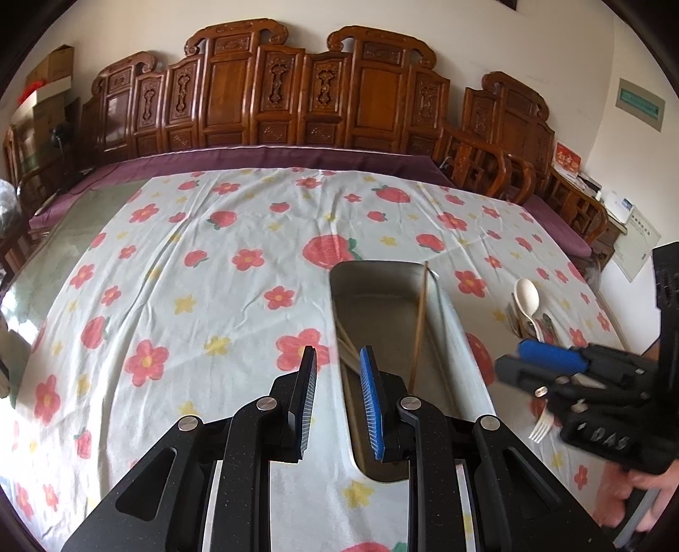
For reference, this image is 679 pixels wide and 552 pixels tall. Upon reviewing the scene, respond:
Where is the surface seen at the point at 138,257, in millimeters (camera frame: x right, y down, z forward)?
(-306, -49, 310)

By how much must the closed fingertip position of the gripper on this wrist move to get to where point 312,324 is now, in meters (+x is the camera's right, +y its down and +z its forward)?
(-0.028, 0.003, 0.143)

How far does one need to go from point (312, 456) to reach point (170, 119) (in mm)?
1447

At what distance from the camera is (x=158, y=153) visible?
0.96m

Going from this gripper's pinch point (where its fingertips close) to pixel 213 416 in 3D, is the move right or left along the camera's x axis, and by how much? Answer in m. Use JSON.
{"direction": "left", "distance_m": 0.110}

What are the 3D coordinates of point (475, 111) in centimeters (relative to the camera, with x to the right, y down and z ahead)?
(70.3, -91.7, 97.6)

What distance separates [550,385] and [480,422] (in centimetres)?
8.7

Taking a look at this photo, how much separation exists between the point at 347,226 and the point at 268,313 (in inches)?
8.06

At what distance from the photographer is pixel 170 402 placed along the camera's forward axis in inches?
7.47

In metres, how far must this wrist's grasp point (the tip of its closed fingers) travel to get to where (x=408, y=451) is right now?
0.07

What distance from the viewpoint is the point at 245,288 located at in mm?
297

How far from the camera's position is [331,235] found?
0.39 metres

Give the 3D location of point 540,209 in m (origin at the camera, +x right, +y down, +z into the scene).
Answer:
(0.974, -0.386, 0.946)

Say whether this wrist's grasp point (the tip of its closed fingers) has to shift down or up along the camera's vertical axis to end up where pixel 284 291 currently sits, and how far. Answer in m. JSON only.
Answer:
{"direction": "up", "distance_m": 0.032}

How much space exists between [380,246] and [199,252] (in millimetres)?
265

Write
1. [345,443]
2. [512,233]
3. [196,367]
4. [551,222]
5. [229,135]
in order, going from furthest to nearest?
1. [229,135]
2. [551,222]
3. [512,233]
4. [196,367]
5. [345,443]

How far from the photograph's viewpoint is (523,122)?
970 millimetres

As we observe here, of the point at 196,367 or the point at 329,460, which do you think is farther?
the point at 196,367

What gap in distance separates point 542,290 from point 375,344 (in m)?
0.36

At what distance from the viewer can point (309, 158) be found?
2.994 feet

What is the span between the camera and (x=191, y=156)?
895mm

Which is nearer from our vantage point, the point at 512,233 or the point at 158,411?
the point at 158,411

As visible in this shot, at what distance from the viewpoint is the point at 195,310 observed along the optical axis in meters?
0.27

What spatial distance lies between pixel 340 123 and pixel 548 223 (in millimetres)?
1034

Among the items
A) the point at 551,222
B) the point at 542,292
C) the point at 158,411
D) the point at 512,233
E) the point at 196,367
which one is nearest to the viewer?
the point at 158,411

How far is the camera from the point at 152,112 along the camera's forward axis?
0.84 metres

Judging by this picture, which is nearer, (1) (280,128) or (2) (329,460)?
(2) (329,460)
